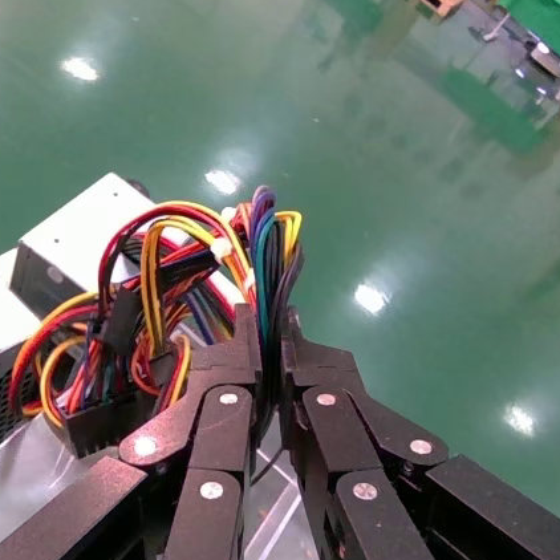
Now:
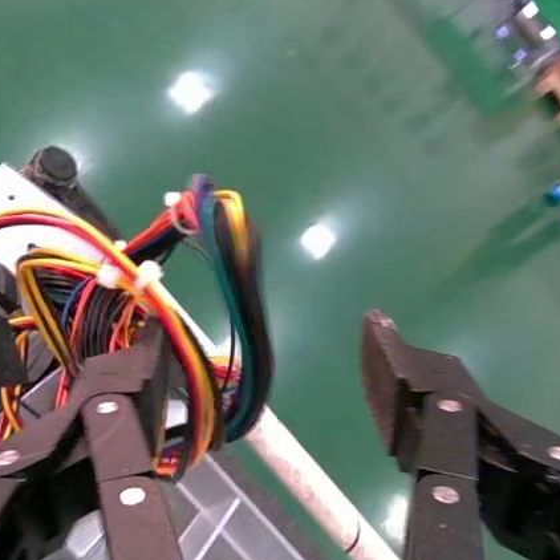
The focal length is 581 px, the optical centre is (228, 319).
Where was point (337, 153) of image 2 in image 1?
[377, 207]
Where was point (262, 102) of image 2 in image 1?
[297, 171]
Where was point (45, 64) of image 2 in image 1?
[98, 166]
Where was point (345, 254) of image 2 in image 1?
[402, 304]
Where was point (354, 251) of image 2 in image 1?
[411, 299]
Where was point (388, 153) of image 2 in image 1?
[426, 200]
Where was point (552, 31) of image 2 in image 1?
out of view
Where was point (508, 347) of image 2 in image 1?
out of view
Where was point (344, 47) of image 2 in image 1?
[367, 111]
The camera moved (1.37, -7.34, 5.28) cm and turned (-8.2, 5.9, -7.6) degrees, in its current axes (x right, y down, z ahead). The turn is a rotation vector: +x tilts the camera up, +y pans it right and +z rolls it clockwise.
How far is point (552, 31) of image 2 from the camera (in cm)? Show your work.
Match in image 1: out of view, so can't triangulate
Depth ≈ 432.5 cm
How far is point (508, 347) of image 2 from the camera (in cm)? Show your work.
Match in image 1: out of view, so can't triangulate
Depth ≈ 261.7 cm
